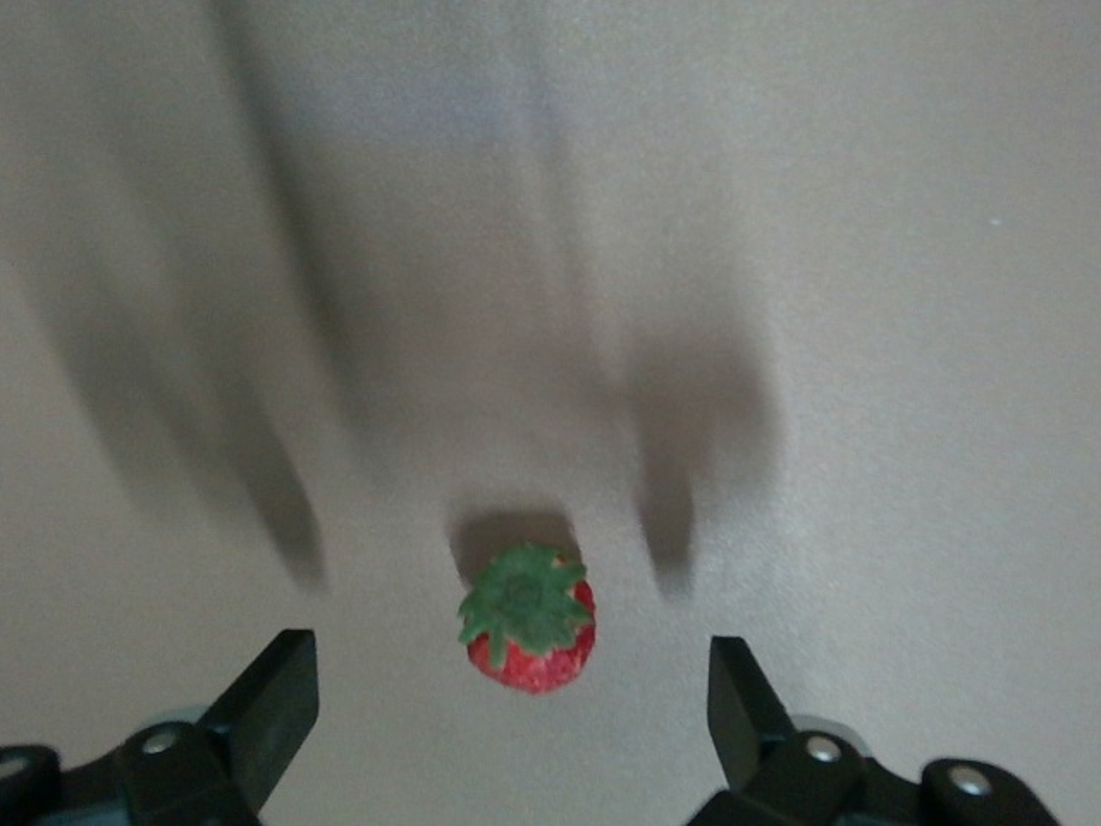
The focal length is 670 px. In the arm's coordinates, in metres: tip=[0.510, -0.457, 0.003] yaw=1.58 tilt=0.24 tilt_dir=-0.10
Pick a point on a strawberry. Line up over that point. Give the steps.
Strawberry: at (528, 616)
Where the gripper would land: (514, 672)
Error right in the picture ≈ 0.005 m
Error up in the picture ≈ 0.018 m
Picture right, in the arm's axes = (cos(yaw), sin(yaw)) = (cos(1.58), sin(1.58)) = (-0.009, 1.000)
Picture up, in the arm's axes = (-sin(yaw), cos(yaw)) = (-1.000, -0.009)
Move = error right * picture right + error up * picture up = 0.005 * (-0.009, 1.000) + 0.018 * (-1.000, -0.009) = (-0.018, 0.005) m
New position = tip + move = (0.510, -0.457) + (-0.018, 0.005) = (0.492, -0.452) m
Distance to move = sqrt((-0.018)^2 + 0.005^2) = 0.019 m
Lined up already (within 0.02 m)? 0.019 < 0.02, so yes
